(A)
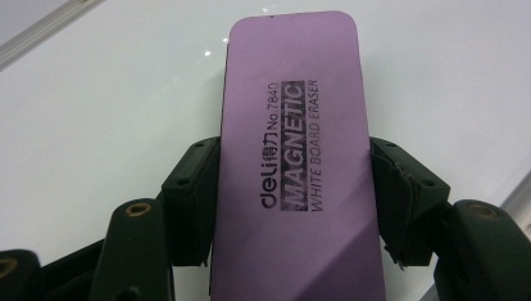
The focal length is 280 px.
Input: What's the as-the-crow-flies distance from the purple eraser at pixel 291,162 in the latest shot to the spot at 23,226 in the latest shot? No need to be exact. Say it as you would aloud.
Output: thirteen centimetres
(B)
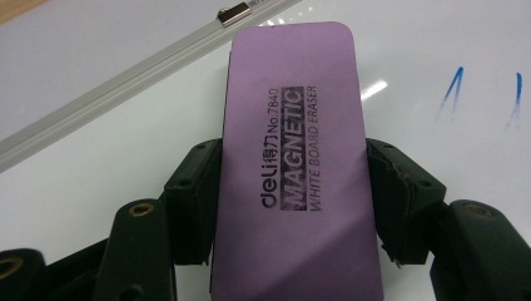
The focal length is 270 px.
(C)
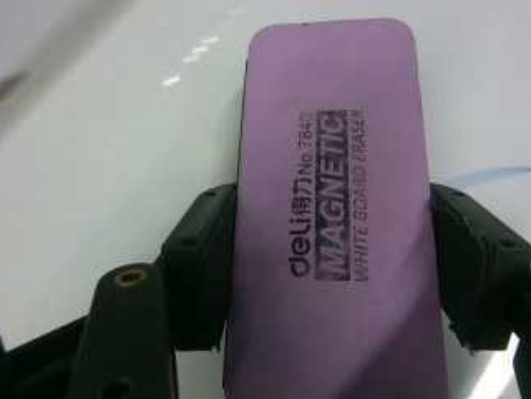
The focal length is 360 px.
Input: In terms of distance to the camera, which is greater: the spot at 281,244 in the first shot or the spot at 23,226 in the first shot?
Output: the spot at 23,226 in the first shot
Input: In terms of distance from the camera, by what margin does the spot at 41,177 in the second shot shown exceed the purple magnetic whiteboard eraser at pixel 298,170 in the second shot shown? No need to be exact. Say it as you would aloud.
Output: five centimetres
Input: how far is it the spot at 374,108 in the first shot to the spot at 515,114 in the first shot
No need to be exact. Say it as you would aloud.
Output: six centimetres
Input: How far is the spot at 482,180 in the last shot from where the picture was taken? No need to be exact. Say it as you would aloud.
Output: eleven centimetres
